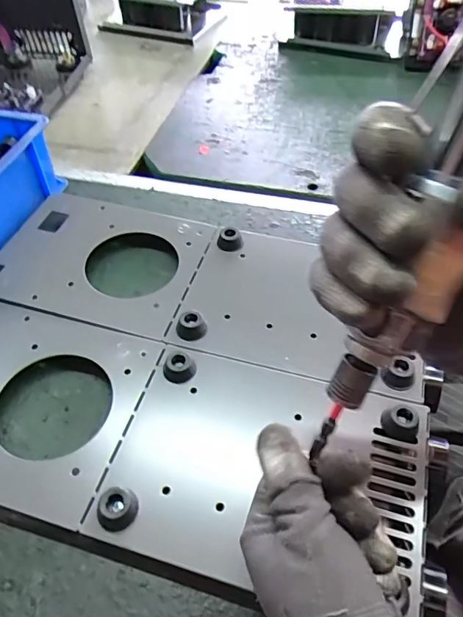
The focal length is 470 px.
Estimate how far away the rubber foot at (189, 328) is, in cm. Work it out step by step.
Opposite edges: (175, 326), (206, 326)
Actual size ≈ 2.6 cm
Size in pixels = 206 - 175 = 31 px
Distance = focal length × actual size / size in pixels = 470 × 2.6 / 31 = 39.4 cm
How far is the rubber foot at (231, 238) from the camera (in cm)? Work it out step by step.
Opposite edges: (216, 242), (242, 242)
Actual size ≈ 2.5 cm
Size in pixels = 242 - 216 = 26 px
Distance = focal length × actual size / size in pixels = 470 × 2.5 / 26 = 45.2 cm
